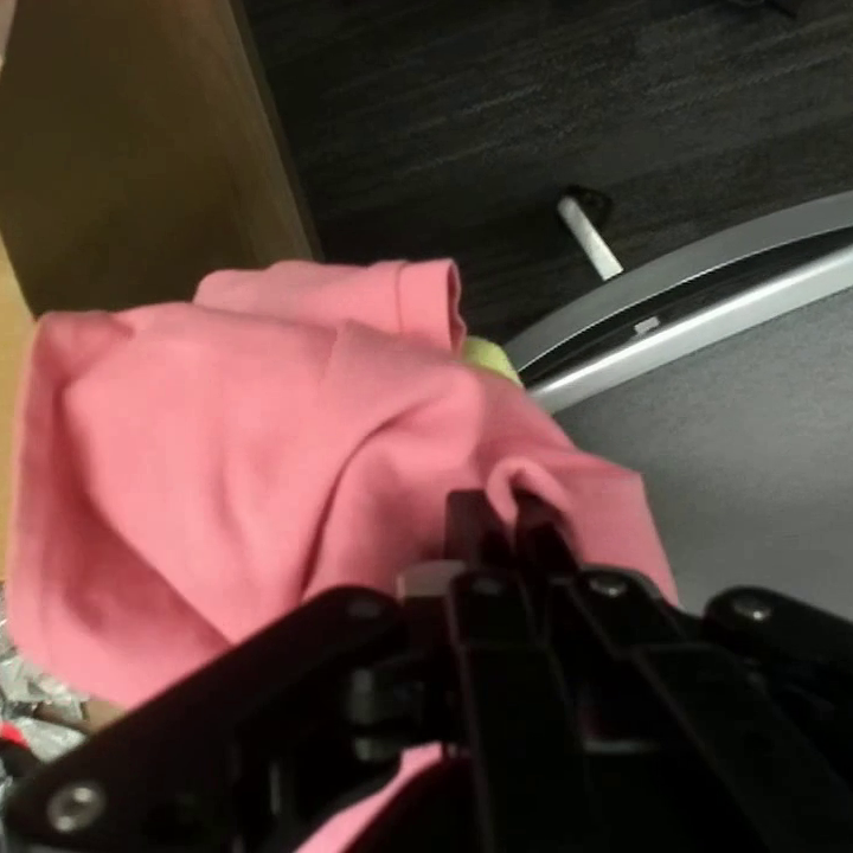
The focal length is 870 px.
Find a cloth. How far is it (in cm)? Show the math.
Position in the image: (255, 424)
Opposite edges: (11, 522), (547, 414)
Size in the image = √((547 − 11)² + (522 − 414)²) = 547 px
Real size ≈ 11.8 cm
Distance from the camera = focal length × real size / size in the image = 870 × 11.8 / 547 = 18.8 cm
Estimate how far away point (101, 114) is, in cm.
42.7
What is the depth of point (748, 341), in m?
0.203
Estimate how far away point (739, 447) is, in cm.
21.1
